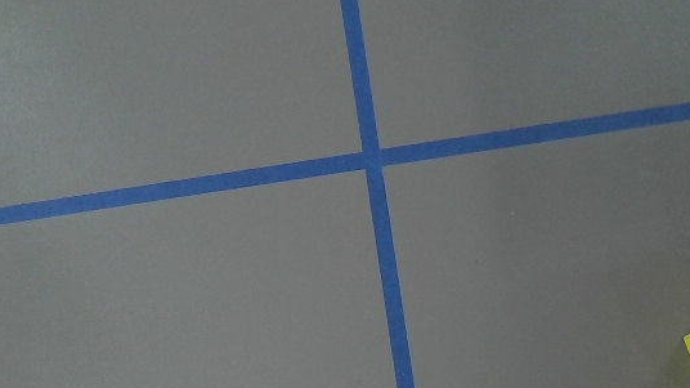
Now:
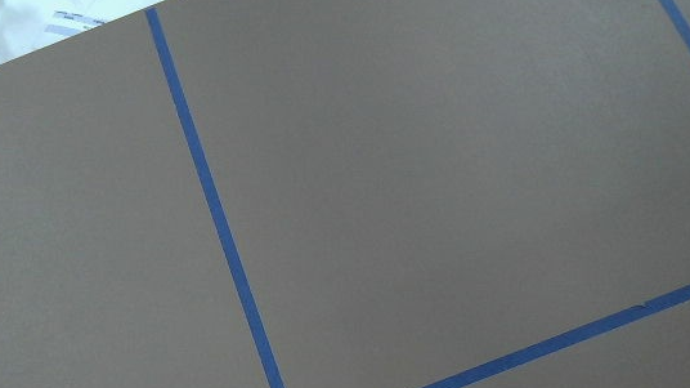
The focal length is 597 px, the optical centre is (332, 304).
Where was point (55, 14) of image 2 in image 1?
out of view
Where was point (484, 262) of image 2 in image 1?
out of view
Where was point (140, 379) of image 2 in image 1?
[190, 40]
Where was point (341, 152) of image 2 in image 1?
out of view
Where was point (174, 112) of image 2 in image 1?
out of view
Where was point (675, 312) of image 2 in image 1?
out of view
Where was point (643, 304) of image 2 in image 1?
out of view
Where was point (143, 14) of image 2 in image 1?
out of view
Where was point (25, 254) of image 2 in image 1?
out of view
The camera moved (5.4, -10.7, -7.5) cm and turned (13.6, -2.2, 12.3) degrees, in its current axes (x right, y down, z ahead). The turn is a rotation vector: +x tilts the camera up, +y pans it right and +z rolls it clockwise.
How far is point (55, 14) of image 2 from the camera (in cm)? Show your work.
In image 1: out of view, so can't triangulate
Depth ≈ 66.0 cm
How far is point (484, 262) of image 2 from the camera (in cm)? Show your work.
In image 1: out of view, so can't triangulate
Depth ≈ 45.1 cm
